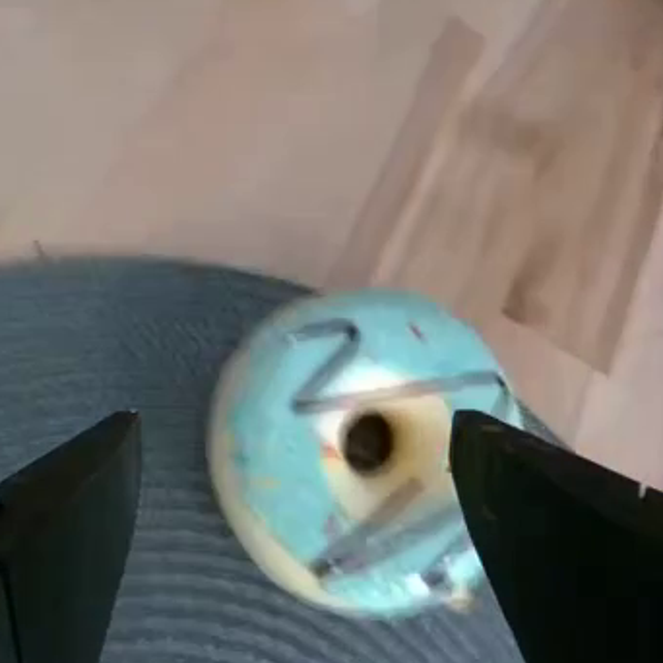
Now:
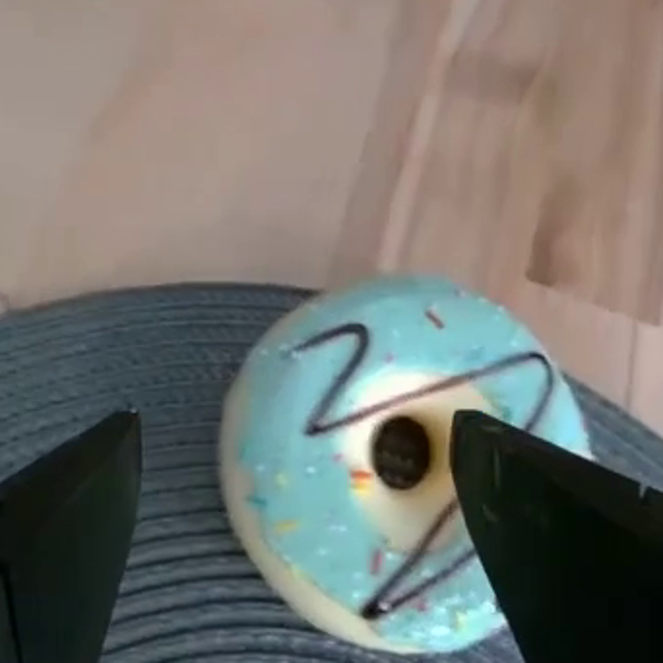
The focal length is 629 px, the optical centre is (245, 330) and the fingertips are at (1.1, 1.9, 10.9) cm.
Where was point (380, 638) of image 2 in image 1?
[323, 591]
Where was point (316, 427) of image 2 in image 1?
[301, 406]
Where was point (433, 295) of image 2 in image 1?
[418, 312]
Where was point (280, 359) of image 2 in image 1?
[278, 341]
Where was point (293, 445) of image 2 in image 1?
[278, 418]
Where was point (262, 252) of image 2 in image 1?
[272, 247]
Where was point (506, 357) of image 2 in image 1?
[472, 375]
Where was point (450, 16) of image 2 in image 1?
[476, 67]
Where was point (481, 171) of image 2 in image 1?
[479, 212]
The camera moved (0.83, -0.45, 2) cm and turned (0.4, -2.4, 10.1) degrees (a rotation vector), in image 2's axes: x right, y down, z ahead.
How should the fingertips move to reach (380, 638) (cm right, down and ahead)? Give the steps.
Match in image 1: (323, 591)
Lens distortion: small
Without the rotation = (323, 591) rotated by (-0.4, 2.4, -10.1) degrees = (396, 578)
Parallax in y = 578 − 638 = -60 px
Pixels from centre = 578 − 330 = 248 px
Depth = (focal length × move down − pixels from centre × move ahead) / parallax = (629 × (-0.45) − 248 × 2) / (-60) = (-283.05 − 496) / (-60) = -779.05 / (-60) = 13.0 cm
Right of the camera = (x − centre x) × depth / focal length = (380 − 245) × 13.0 / 629 = 2.8 cm
Down from the camera = (y − centre y) × depth / focal length = (638 − 330) × 13.0 / 629 = 6.4 cm
From the fingertips = (right, down, depth) − fingertips = (2.8, 6.4, 13.0) − (1.1, 1.9, 10.9) = (1.7, 4.5, 2.1) cm
Between the fingers? no
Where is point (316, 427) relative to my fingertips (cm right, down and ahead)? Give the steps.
Match in image 1: (301, 406)
Lens distortion: small
Without the rotation = (301, 406) rotated by (-0.4, 2.4, -10.1) degrees = (341, 397)
Parallax in y = 397 − 427 = -30 px
Pixels from centre = 397 − 330 = 67 px
Depth = (focal length × move down − pixels from centre × move ahead) / parallax = (629 × (-0.45) − 67 × 2) / (-30) = (-283.05 − 134) / (-30) = -417.05 / (-30) = 13.9 cm
Right of the camera = (x − centre x) × depth / focal length = (316 − 245) × 13.9 / 629 = 1.6 cm
Down from the camera = (y − centre y) × depth / focal length = (427 − 330) × 13.9 / 629 = 2.1 cm
From the fingertips = (right, down, depth) − fingertips = (1.6, 2.1, 13.9) − (1.1, 1.9, 10.9) = (0.5, 0.2, 3.0) cm
Between the fingers? no
